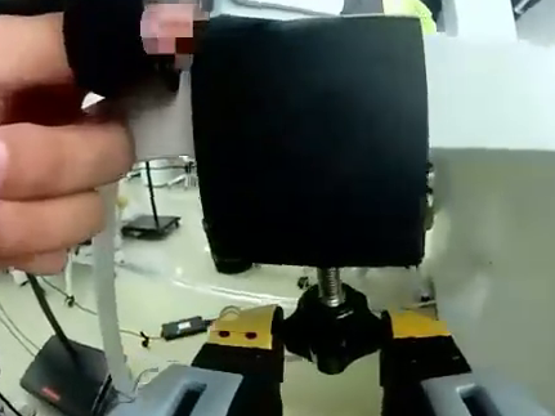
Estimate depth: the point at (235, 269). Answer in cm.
148.3
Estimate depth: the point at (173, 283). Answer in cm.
136.1
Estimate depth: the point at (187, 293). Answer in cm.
127.6
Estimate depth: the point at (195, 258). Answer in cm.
165.4
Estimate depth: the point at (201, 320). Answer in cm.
103.5
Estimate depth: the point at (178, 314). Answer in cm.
110.5
